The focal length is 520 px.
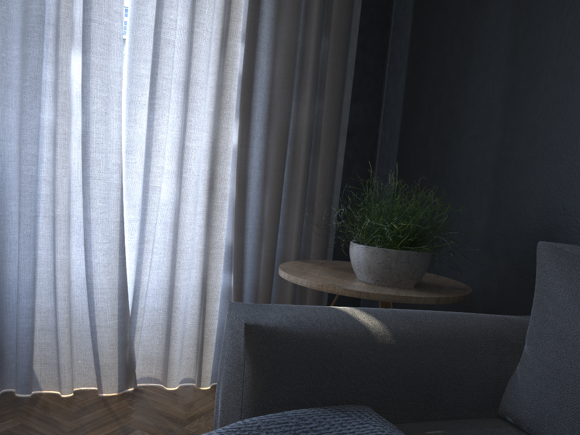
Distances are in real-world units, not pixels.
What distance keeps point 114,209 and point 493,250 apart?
136cm

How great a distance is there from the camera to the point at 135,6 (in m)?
1.97

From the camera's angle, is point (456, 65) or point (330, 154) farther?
point (330, 154)

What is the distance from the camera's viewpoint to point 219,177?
2.08m

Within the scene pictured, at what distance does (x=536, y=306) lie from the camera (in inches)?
39.8

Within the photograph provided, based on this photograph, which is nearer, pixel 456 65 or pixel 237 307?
pixel 237 307

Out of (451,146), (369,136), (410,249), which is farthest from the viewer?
(369,136)

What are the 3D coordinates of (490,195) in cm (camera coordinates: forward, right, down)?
(170, 65, -7)

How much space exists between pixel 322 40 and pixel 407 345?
153 cm

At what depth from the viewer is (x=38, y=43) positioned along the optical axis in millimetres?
1838

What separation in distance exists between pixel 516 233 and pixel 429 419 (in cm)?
74

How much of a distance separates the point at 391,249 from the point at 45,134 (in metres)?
1.31

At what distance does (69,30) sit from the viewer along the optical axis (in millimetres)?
1860

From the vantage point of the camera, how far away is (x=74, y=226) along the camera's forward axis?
6.42 ft

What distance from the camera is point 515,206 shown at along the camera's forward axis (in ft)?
5.21

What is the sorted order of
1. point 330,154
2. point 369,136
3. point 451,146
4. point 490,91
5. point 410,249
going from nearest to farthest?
point 410,249 → point 490,91 → point 451,146 → point 330,154 → point 369,136

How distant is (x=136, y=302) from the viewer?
6.63 ft

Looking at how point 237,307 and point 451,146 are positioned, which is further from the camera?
point 451,146

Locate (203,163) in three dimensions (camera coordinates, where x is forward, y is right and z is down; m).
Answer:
(2.11, -0.35, -0.22)

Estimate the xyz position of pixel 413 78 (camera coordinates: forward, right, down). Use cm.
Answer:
(224, 53, -59)

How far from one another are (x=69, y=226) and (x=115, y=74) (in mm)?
594

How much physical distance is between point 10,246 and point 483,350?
165cm

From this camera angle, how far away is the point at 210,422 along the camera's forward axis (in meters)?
1.84
